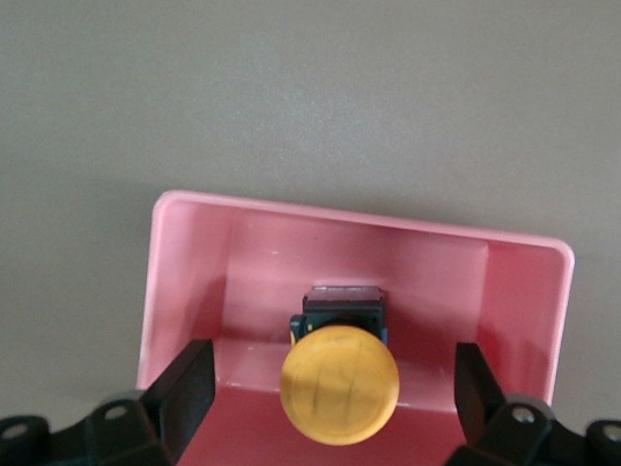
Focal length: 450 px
What distance is the yellow button from the camera at?
14.0 centimeters.
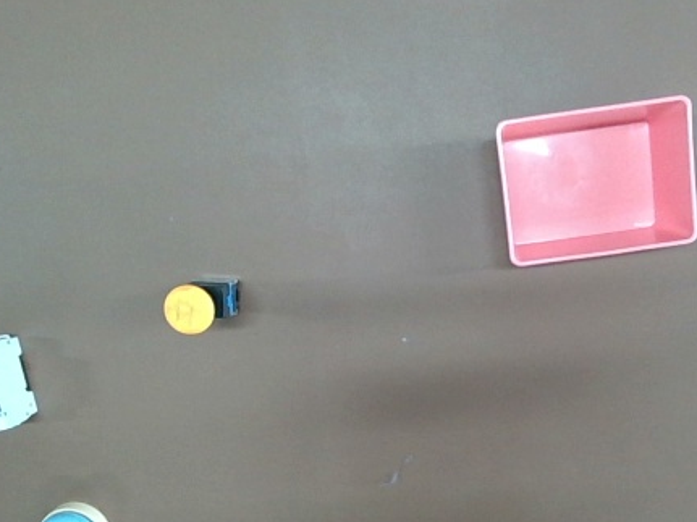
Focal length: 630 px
What distance is the pink tray from the camera at?
53.4 centimeters.
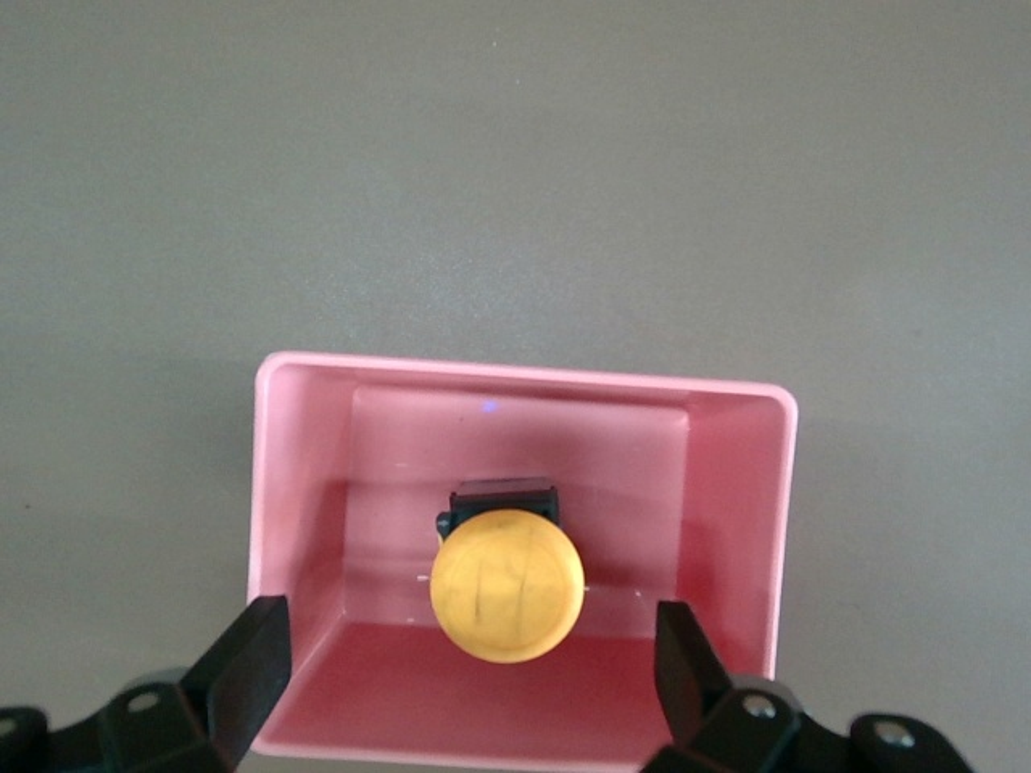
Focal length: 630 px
What distance is the pink tray from the camera at?
23.7 centimeters.
